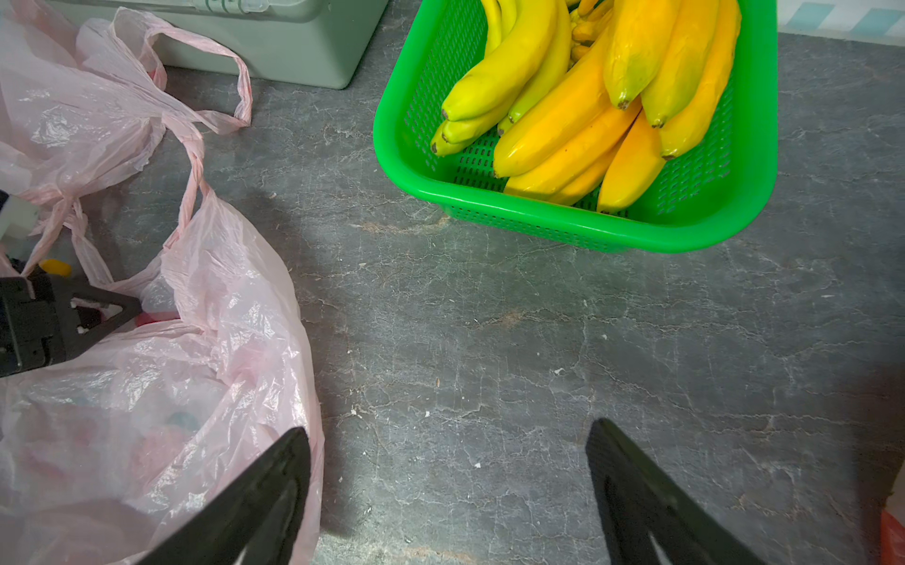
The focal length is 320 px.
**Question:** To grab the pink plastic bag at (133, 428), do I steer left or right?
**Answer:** left

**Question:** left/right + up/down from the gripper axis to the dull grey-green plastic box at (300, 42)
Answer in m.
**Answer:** left 0.158 m, up 0.143 m

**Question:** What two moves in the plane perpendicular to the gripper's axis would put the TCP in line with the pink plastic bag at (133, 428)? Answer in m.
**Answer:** left 0.268 m, down 0.144 m

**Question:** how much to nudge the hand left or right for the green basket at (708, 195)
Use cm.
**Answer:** right 18.1 cm

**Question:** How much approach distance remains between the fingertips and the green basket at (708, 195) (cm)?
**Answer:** 15.8 cm

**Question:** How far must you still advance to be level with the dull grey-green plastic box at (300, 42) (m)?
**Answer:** 0.339 m

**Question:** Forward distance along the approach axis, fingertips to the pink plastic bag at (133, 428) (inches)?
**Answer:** 4.8 in

